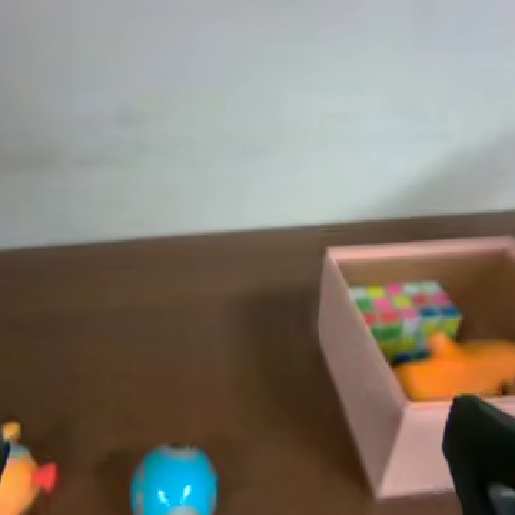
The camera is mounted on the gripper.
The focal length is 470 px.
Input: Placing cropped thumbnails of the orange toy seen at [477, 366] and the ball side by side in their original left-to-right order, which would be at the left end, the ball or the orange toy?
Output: The ball.
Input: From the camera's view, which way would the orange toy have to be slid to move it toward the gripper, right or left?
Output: Left.
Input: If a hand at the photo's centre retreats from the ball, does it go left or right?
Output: Right.
